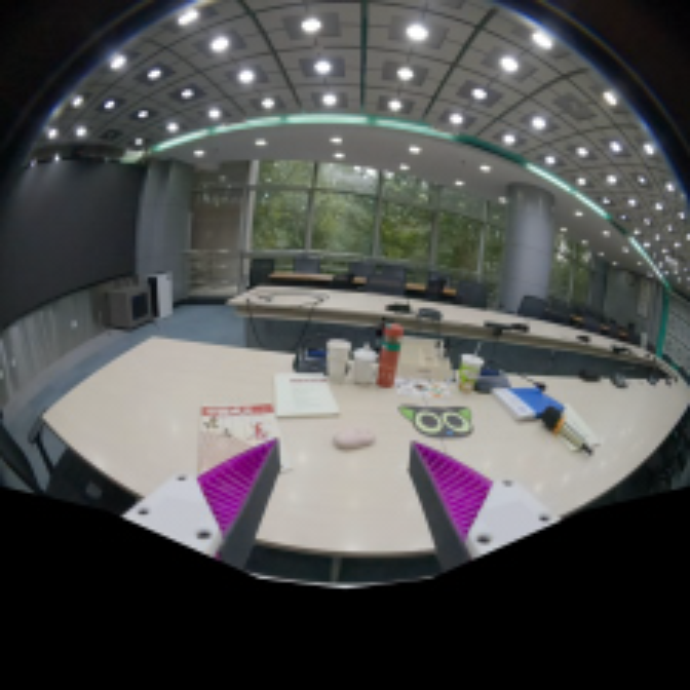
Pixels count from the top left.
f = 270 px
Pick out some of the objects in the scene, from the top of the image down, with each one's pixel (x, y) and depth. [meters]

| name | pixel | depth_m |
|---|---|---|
| black chair | [303, 266] | 4.694 |
| black chair | [260, 269] | 4.856 |
| black chair | [340, 281] | 3.180 |
| black chair | [386, 284] | 3.109 |
| black chair | [435, 284] | 3.335 |
| black chair | [472, 294] | 3.431 |
| black chair | [531, 306] | 3.304 |
| black chair | [559, 312] | 3.701 |
| red bottle | [392, 337] | 0.897 |
| white paper cup | [469, 365] | 0.901 |
| white notebook | [294, 392] | 0.836 |
| blue white book | [525, 405] | 0.825 |
| green black eye mask | [429, 420] | 0.768 |
| red white magazine | [226, 432] | 0.616 |
| pink computer mouse | [349, 438] | 0.631 |

